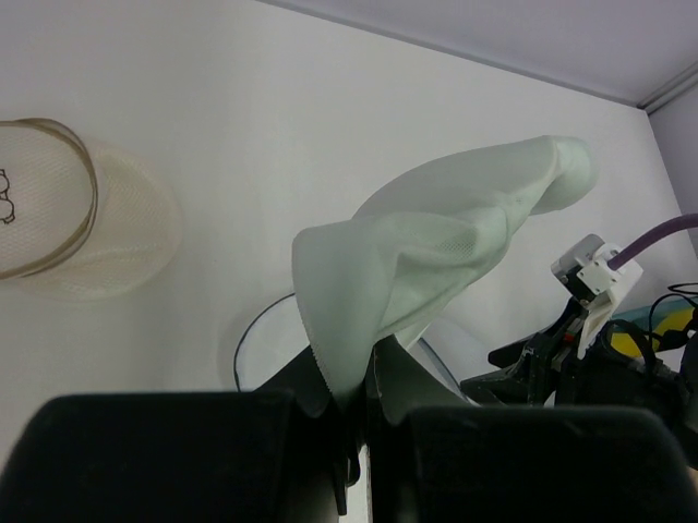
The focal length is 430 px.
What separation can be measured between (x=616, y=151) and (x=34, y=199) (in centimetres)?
88.8

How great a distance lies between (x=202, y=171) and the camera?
1.587ft

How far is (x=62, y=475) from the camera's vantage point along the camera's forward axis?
0.100 feet

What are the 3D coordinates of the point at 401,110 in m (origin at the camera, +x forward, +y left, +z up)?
(0.625, -0.070, 0.223)

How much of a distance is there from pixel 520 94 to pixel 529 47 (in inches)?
3.53

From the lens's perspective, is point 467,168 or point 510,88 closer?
point 467,168

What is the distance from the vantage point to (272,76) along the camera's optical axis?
0.56 metres

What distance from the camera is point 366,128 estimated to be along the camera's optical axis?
0.59m

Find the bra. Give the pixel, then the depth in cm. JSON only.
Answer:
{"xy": [436, 245], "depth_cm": 10.2}

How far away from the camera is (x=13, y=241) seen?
1.204 feet

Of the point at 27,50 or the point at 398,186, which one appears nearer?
the point at 398,186

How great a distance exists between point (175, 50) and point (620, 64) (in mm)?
783

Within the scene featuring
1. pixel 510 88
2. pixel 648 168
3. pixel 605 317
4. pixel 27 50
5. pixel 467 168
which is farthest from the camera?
pixel 648 168

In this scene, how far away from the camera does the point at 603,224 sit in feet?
2.30

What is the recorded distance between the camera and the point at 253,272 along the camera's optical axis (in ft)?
1.53

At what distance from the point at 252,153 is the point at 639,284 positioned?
63.3 centimetres

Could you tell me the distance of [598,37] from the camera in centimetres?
73.5

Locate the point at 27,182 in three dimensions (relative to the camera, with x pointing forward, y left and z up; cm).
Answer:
(38.8, 30.1, 7.4)
